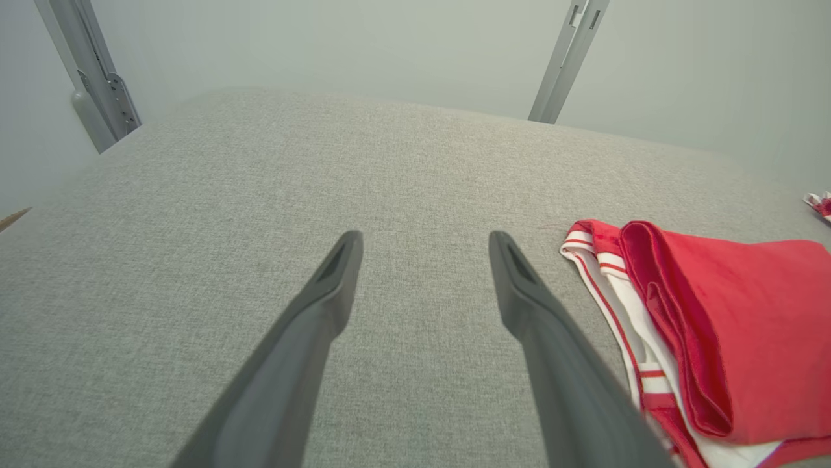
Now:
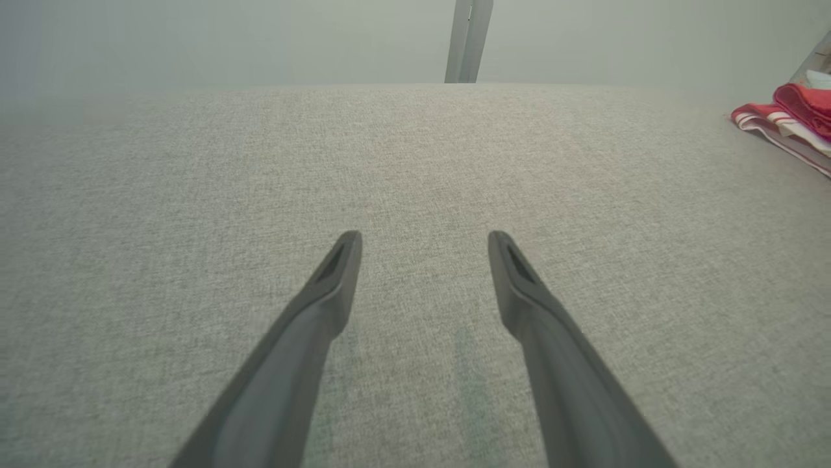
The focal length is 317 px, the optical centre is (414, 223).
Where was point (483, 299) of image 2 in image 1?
[535, 240]
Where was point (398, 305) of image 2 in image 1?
[489, 230]
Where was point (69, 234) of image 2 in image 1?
[318, 162]
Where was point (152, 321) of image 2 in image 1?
[369, 208]
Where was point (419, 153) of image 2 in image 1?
[508, 161]
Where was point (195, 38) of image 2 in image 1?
[347, 56]
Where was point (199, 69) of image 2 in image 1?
[343, 78]
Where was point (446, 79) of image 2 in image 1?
[529, 118]
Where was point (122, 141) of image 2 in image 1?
[332, 120]
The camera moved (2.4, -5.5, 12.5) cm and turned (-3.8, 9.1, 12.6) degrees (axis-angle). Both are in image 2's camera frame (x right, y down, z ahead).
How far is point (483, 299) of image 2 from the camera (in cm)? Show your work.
In image 1: (535, 240)
Lens distortion: small
Corrected for the turn = (535, 240) rotated by (3.8, -9.1, -12.6) degrees = (479, 199)
Shift in y = 199 - 299 = -100 px
Pixels from centre = 199 - 223 = -24 px
Depth = (focal length * move down - pixels from centre * move ahead) / shift = (317 * (-5.5) - (-24) * 12.5) / (-100) = (-1743.5 - (-300)) / (-100) = -1443.5 / (-100) = 14.4 cm
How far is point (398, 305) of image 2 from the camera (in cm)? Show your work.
In image 1: (489, 230)
Lens distortion: small
Corrected for the turn = (489, 230) rotated by (3.8, -9.1, -12.6) degrees = (435, 198)
Shift in y = 198 - 305 = -107 px
Pixels from centre = 198 - 223 = -25 px
Depth = (focal length * move down - pixels from centre * move ahead) / shift = (317 * (-5.5) - (-25) * 12.5) / (-107) = (-1743.5 - (-312.5)) / (-107) = -1431 / (-107) = 13.4 cm
